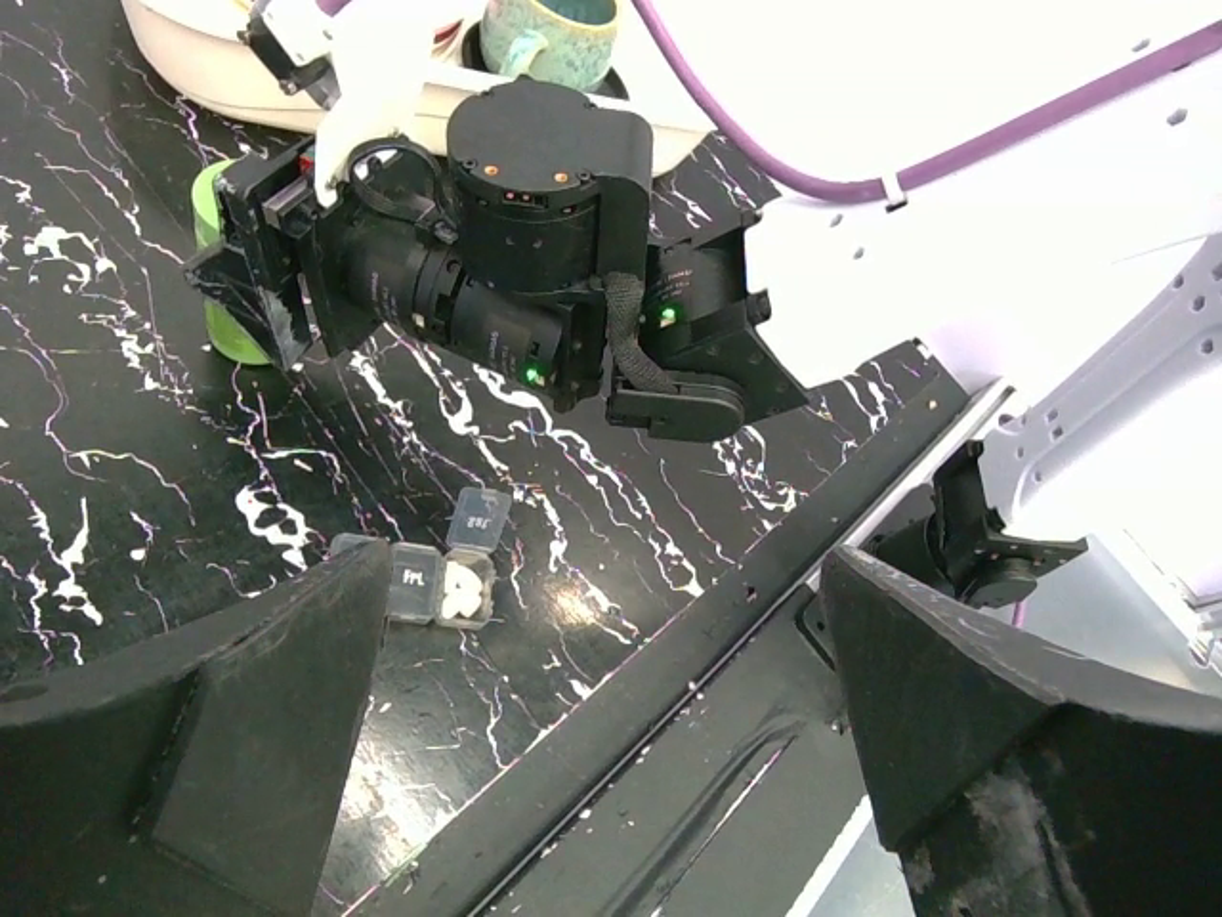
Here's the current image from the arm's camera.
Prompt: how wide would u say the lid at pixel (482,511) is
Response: 2.6 centimeters.

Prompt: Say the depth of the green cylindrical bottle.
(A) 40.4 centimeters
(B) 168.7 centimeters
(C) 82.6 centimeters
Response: A

